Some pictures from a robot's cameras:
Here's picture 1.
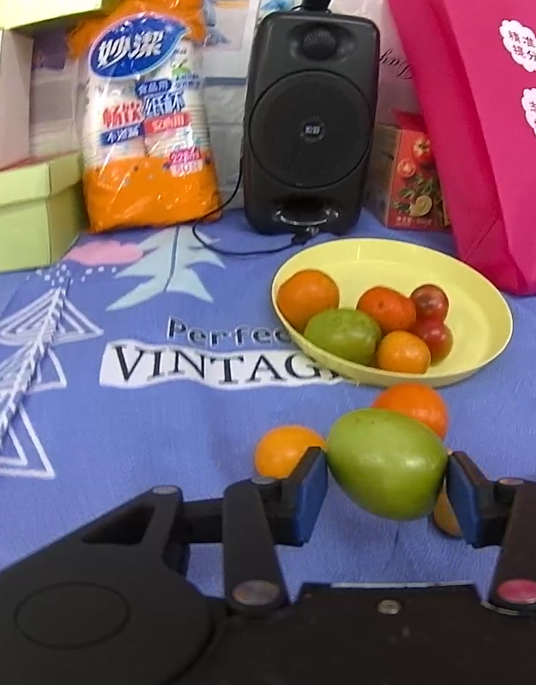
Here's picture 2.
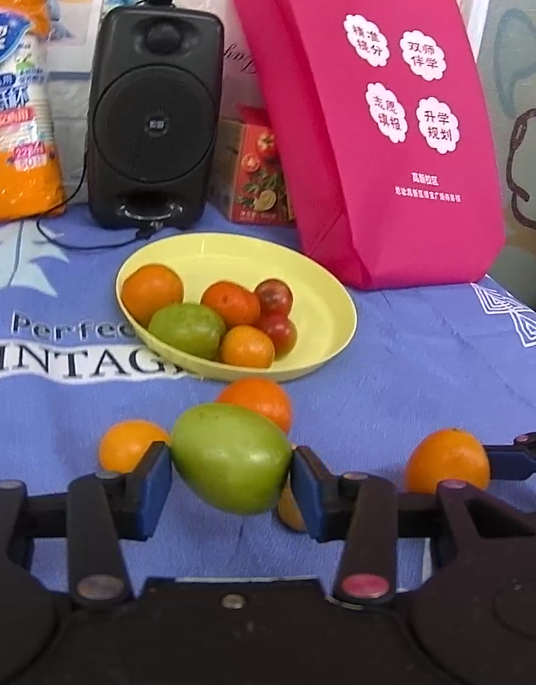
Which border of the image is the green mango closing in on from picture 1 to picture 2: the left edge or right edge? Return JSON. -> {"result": "left edge"}
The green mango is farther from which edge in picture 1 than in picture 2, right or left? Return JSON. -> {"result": "left"}
